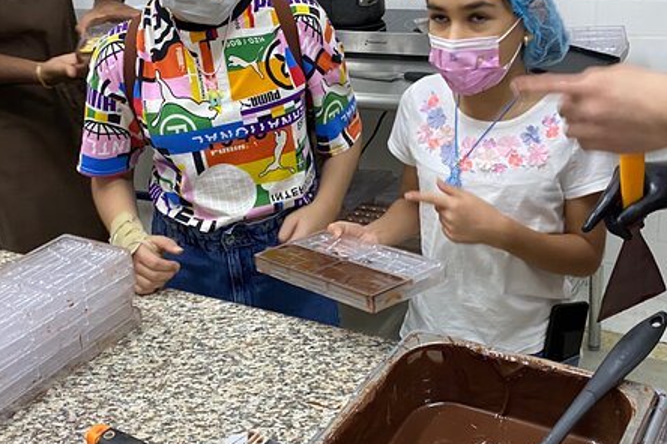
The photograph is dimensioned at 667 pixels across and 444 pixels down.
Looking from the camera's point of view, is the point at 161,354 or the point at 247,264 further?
the point at 247,264

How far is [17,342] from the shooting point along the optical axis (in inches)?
42.1

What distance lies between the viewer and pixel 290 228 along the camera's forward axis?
1439 millimetres

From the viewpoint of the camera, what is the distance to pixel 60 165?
7.08 feet

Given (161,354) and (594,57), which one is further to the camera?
(594,57)

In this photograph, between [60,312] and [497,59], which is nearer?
[60,312]

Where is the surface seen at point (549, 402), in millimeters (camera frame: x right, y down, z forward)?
(227, 191, 923)

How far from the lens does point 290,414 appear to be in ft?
3.40

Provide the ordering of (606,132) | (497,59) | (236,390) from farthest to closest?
1. (497,59)
2. (236,390)
3. (606,132)

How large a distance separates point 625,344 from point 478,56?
64 cm

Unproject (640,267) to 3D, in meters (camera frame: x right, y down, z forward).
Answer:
(0.50, 0.07, 1.42)

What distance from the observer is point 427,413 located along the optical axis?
37.6 inches

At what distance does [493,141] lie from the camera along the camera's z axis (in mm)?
1421

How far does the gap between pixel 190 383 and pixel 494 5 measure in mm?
759

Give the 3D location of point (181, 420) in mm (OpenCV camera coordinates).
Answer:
(-180, 236, 1035)

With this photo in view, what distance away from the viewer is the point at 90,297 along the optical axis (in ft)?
3.80

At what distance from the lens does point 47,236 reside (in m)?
2.17

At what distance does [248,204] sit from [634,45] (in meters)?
1.52

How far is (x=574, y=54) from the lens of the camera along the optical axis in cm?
227

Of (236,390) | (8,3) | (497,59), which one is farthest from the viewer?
(8,3)

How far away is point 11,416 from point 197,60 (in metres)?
0.64

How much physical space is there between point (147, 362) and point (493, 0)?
77 centimetres

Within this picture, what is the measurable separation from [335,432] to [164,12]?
0.87 m
